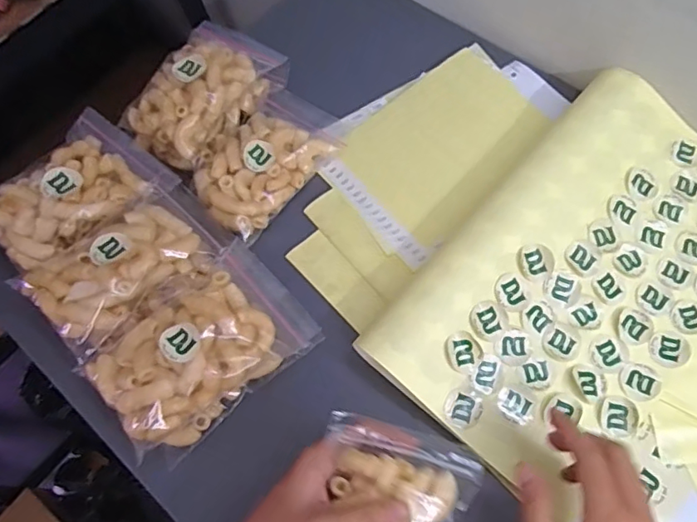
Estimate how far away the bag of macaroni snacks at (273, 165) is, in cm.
47.4
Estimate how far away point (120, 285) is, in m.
0.385
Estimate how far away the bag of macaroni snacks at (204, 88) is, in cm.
47.9
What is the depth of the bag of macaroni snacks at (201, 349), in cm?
39.2
